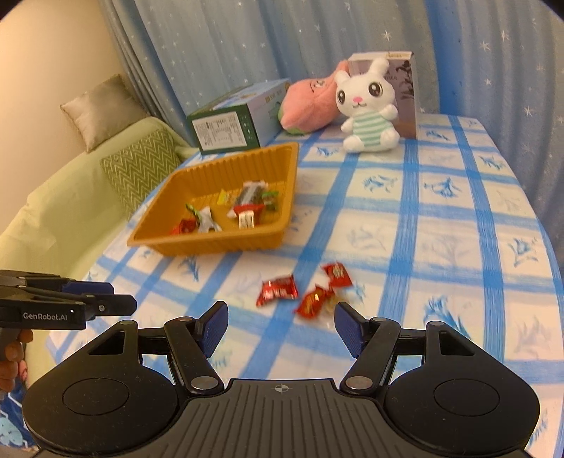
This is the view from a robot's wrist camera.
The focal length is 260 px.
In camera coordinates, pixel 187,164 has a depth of 0.69 m.
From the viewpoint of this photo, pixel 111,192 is 1.18 m away.
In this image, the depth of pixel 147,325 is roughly 0.33 m.
